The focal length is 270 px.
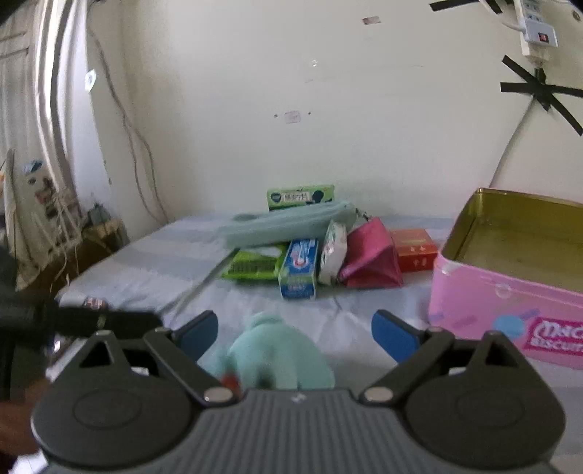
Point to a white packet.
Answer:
(333, 255)

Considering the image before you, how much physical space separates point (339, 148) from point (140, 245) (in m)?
0.604

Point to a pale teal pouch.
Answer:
(288, 225)

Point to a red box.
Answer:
(413, 249)

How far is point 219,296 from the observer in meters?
0.378

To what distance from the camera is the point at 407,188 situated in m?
0.475

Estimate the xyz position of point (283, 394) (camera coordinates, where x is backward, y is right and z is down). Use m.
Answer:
(-0.058, -0.003, 0.033)

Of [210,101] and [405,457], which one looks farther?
[210,101]

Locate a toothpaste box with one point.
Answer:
(298,274)

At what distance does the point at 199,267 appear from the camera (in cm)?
48.0

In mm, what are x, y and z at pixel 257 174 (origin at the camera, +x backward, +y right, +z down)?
(-604, -93, -187)

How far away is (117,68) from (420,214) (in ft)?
3.281

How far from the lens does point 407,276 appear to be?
34.7 cm

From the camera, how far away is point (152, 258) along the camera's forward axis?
574 millimetres

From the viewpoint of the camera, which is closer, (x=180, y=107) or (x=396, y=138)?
(x=396, y=138)

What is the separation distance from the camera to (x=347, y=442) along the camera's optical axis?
0.137 ft

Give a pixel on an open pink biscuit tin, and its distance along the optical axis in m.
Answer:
(510, 292), 0.171 m

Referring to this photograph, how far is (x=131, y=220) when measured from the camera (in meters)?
0.791

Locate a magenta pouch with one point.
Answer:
[370,258]

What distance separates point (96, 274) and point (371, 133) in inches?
28.67

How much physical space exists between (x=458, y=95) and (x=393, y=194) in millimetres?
237

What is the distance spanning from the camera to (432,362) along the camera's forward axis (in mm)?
68
